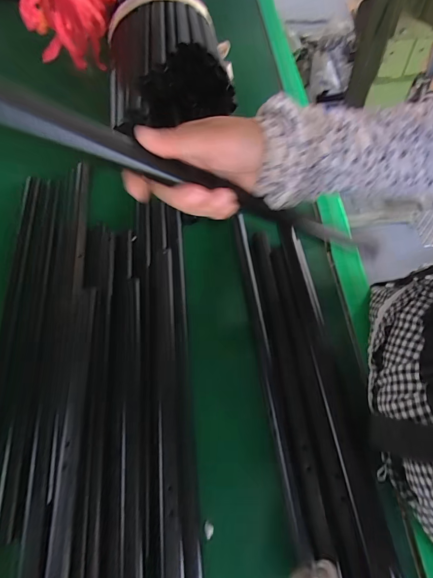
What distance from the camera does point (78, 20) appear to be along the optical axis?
2.157ft

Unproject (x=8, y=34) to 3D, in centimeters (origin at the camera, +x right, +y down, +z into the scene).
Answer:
(-74.2, -91.7, 122.1)

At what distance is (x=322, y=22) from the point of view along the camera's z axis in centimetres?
207.3

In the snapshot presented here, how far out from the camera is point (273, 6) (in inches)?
41.34

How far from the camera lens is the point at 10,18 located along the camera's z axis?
45.35 inches

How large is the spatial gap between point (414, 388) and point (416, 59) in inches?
44.93

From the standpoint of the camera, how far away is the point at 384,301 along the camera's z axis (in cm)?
41.3

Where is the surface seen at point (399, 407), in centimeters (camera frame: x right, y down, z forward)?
(18.1, 11.4, 33.0)

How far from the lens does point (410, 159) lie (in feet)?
0.95

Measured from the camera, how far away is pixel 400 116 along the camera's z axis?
0.29 m

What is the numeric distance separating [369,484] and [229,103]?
635mm

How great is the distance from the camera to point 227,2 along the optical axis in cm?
101.9

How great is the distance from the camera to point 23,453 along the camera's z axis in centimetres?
49.7

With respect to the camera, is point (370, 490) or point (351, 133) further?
point (370, 490)

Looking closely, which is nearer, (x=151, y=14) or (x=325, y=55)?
(x=151, y=14)

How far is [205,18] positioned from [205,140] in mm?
660

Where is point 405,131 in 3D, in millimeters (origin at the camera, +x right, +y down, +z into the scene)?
(171, -142, 281)

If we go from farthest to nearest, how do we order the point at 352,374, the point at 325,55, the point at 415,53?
the point at 325,55
the point at 415,53
the point at 352,374

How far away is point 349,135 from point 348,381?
1.045 ft

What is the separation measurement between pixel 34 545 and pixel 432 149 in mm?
611

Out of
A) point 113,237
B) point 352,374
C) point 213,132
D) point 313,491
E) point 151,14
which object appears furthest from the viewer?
point 151,14

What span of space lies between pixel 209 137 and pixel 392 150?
169 mm

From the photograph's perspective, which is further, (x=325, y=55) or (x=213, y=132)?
(x=325, y=55)
